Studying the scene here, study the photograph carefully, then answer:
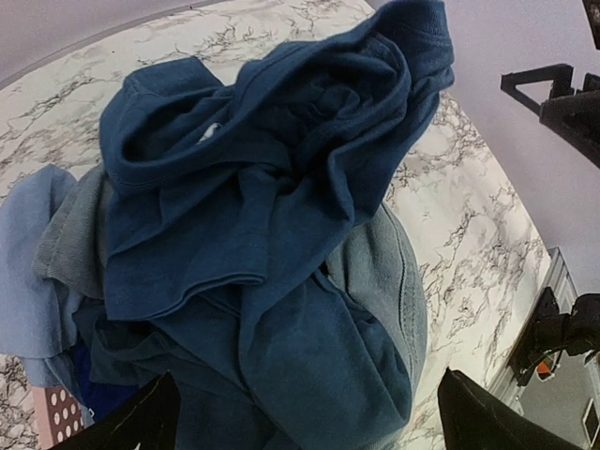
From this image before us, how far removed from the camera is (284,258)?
0.432 ft

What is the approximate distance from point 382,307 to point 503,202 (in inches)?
16.78

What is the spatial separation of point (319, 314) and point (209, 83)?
0.521ft

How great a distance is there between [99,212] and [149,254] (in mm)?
70

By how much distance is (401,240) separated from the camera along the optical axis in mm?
218

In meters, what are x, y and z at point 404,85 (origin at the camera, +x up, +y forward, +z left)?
(0.066, 0.129, -0.045)

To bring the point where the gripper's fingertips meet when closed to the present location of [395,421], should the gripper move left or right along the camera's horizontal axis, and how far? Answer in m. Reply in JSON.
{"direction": "right", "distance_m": 0.040}

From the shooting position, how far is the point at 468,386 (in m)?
0.076

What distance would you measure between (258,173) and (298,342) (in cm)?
8.4

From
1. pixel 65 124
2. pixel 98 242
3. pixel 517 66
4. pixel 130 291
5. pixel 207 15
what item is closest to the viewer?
pixel 130 291

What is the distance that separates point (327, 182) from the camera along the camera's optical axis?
153 mm

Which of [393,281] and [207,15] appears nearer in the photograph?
[393,281]

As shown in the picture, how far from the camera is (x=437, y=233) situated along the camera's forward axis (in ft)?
1.317

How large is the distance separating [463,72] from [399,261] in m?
0.505

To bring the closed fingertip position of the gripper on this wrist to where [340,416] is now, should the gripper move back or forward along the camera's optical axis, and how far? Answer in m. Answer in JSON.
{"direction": "forward", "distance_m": 0.031}

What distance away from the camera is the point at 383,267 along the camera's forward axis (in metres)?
0.209

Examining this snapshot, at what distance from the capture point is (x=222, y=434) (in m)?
0.153

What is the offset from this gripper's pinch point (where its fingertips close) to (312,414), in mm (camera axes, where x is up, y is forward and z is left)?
(-27, 30, -2)

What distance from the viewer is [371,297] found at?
8.13 inches

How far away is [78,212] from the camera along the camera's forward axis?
0.543 feet

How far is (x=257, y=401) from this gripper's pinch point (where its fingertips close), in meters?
0.043

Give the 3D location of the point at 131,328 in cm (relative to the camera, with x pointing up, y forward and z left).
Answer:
(-5.8, 16.4, 10.4)

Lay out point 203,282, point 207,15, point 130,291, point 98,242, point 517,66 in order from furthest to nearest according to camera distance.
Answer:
1. point 517,66
2. point 207,15
3. point 98,242
4. point 130,291
5. point 203,282

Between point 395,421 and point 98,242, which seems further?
point 98,242

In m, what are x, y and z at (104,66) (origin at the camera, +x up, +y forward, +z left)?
(0.204, 0.299, 0.249)

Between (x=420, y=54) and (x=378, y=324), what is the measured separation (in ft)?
0.459

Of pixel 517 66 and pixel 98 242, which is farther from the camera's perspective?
pixel 517 66
